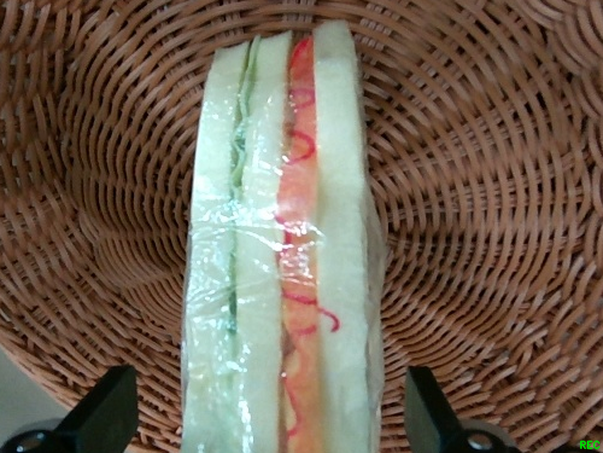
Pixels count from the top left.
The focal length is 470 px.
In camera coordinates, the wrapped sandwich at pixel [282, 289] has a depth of 12.3cm.
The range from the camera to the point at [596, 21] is 12.5cm.
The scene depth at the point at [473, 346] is 21.4cm.
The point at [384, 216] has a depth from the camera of 19.2cm.
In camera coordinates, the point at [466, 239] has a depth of 18.8cm.
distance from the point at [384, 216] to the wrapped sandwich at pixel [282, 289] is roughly 8.2cm
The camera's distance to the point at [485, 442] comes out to 10.3cm.
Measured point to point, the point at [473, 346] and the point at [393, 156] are 9.9cm apart.
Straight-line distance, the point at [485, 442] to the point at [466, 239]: 9.9cm.
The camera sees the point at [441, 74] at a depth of 15.8cm.
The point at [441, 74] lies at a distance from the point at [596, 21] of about 4.7cm.
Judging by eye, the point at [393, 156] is 17.9cm from the camera.
